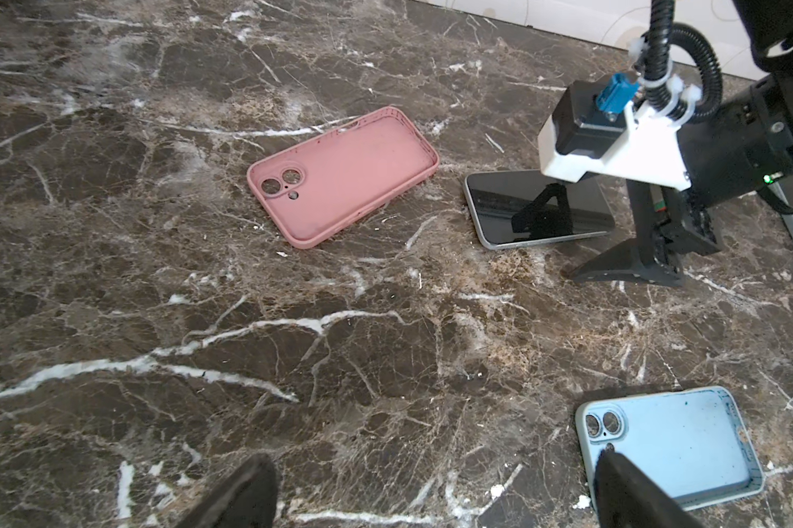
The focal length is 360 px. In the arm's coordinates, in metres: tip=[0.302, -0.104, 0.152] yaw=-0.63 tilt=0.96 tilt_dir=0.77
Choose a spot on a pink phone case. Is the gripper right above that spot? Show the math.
Pink phone case: pixel (341, 175)
Spot straight below the gripper: (377, 474)
Offset right in the picture ~ -0.043 m
Offset up in the picture ~ 0.205 m
Picture right, in the arm's axes = (cos(yaw), sin(yaw)) = (cos(-0.63), sin(-0.63)) = (0.808, -0.589)
Picture up, in the arm's axes = (-sin(yaw), cos(yaw)) = (0.589, 0.808)
Move = offset right * picture right + offset up * picture up = -0.043 * (0.808, -0.589) + 0.205 * (0.589, 0.808) = (0.086, 0.191) m
New position = tip + move = (0.302, -0.104) + (0.086, 0.191) = (0.388, 0.087) m
Distance to move = sqrt(0.086**2 + 0.191**2) = 0.209 m
Lined up (within 0.02 m)? 0.209 >= 0.02, so no
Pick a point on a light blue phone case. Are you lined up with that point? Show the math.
Light blue phone case: pixel (674, 446)
Spot straight below the gripper: (377, 474)
Offset right in the picture ~ 0.226 m
Offset up in the picture ~ 0.015 m
Picture right, in the arm's axes = (cos(yaw), sin(yaw)) = (cos(-0.63), sin(-0.63)) = (0.808, -0.589)
Picture up, in the arm's axes = (-sin(yaw), cos(yaw)) = (0.589, 0.808)
Move = offset right * picture right + offset up * picture up = 0.226 * (0.808, -0.589) + 0.015 * (0.589, 0.808) = (0.191, -0.121) m
New position = tip + move = (0.302, -0.104) + (0.191, -0.121) = (0.493, -0.225) m
Distance to move = sqrt(0.191**2 + (-0.121)**2) = 0.226 m
Lined up (within 0.02 m)? 0.226 >= 0.02, so no
